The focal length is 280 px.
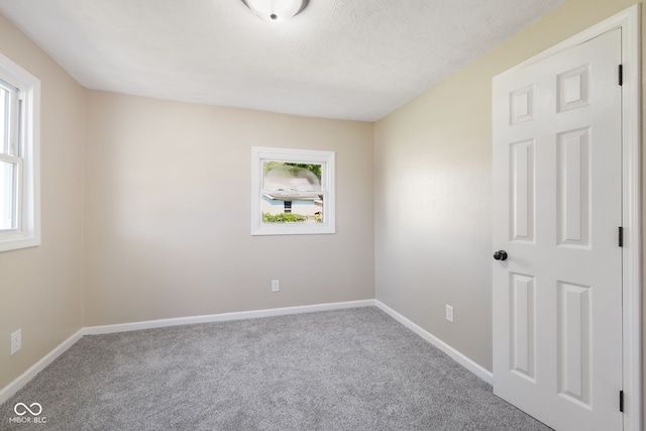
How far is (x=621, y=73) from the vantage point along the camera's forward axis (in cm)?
132

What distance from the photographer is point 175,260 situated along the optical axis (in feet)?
9.78

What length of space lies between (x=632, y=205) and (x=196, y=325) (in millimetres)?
3473

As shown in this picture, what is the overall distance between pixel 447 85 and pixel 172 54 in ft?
7.31

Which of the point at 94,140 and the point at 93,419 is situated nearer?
the point at 93,419

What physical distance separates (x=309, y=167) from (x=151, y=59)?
1.90 meters

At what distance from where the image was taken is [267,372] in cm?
212

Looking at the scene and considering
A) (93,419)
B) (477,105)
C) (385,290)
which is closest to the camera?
(93,419)

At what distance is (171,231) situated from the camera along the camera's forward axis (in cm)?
297

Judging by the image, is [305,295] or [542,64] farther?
[305,295]

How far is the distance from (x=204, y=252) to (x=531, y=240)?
9.59 ft

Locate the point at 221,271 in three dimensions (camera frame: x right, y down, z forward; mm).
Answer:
(-1135, 621, 3133)

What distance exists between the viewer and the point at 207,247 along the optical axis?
10.1 feet

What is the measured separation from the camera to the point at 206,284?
308 centimetres

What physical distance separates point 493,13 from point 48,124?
3.24 metres

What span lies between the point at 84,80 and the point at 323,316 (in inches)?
131

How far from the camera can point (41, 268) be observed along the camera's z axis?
2125 millimetres

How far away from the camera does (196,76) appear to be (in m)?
2.42

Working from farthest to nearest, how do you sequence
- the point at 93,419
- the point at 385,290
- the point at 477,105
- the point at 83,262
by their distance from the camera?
1. the point at 385,290
2. the point at 83,262
3. the point at 477,105
4. the point at 93,419

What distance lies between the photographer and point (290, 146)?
3367 mm

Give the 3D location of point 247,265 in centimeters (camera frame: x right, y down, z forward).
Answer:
(-87, 58, 323)

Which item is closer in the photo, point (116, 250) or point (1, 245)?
point (1, 245)

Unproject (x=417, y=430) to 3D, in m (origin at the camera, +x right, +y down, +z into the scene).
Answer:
(0.53, 1.20, 1.56)
